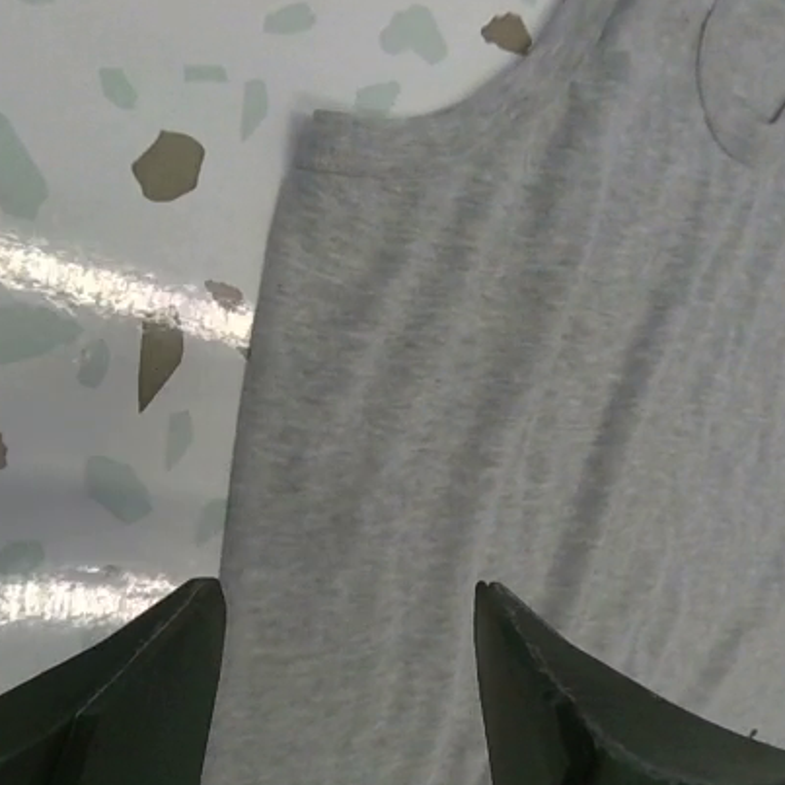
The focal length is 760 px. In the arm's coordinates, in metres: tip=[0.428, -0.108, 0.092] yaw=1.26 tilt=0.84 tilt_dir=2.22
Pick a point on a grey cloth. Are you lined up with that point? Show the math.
Grey cloth: at (598, 351)
Spot straight below the gripper: (214, 517)
Error right in the picture: about 0.146 m
Error up in the picture: about 0.043 m
Picture right, in the arm's axes = (cos(yaw), sin(yaw)) = (cos(1.26), sin(1.26)) = (0.306, 0.952)
Picture up, in the arm's axes = (-sin(yaw), cos(yaw)) = (-0.952, 0.306)
Move = error right * picture right + error up * picture up = 0.146 * (0.306, 0.952) + 0.043 * (-0.952, 0.306) = (0.004, 0.152) m
Target = tip + move = (0.428, -0.108) + (0.004, 0.152) = (0.432, 0.044) m
Length of the move = sqrt(0.004^2 + 0.152^2) = 0.152 m
Lined up (within 0.02 m)? 0.152 >= 0.02, so no
